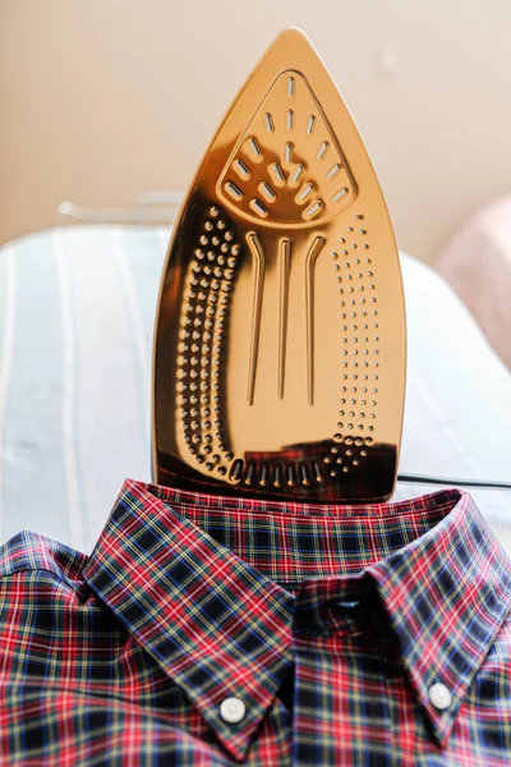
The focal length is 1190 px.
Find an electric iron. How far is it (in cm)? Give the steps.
Location: (282, 304)
Edges: (275, 496), (294, 28)
Span in pixels = √((294 - 275)² + (496 - 28)²) = 468 px
Actual span ≈ 22.0 cm
Depth = focal length · actual span / span in pixels = 1190 · 22.0 / 468 = 55.9 cm
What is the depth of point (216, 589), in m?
0.508
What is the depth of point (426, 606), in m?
0.499
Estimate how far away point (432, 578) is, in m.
0.510
